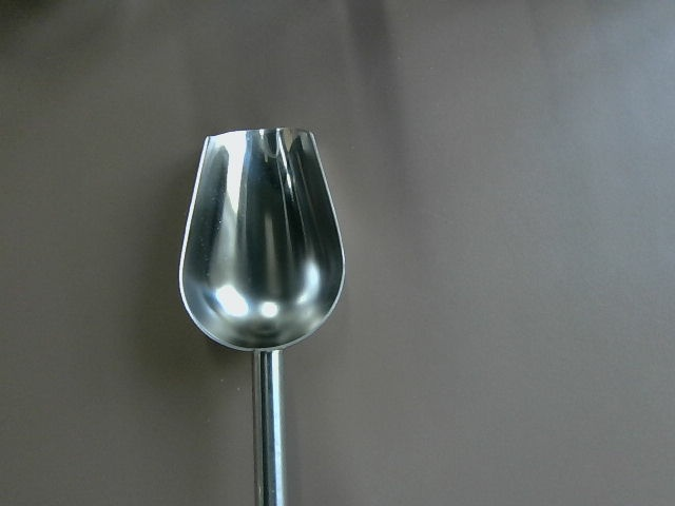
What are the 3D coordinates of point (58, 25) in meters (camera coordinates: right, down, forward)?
(-0.194, -0.156, 0.336)

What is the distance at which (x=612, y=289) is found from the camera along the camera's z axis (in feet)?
1.040

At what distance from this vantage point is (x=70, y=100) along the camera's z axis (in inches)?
13.10

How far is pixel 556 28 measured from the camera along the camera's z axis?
0.327 metres

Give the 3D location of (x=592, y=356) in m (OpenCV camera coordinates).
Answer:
(0.164, 0.068, 0.315)

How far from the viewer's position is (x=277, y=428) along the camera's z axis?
0.993 feet

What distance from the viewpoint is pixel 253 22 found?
0.333 m

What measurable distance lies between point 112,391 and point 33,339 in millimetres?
64

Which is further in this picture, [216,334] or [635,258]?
[635,258]

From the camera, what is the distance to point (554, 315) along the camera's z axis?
0.317 m

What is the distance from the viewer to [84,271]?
0.326 m

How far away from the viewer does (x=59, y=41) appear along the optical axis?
335 millimetres

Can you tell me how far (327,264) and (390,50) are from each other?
0.153 metres

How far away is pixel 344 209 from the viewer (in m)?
0.324

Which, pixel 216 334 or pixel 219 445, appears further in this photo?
pixel 219 445

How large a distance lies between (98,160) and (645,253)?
14.52 inches

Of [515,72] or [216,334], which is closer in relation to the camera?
[216,334]

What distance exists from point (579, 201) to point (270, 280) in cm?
20.8

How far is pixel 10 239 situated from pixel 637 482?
0.442m

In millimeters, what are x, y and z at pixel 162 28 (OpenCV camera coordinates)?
(-121, -153, 334)

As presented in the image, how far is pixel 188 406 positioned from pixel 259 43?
24.8 cm
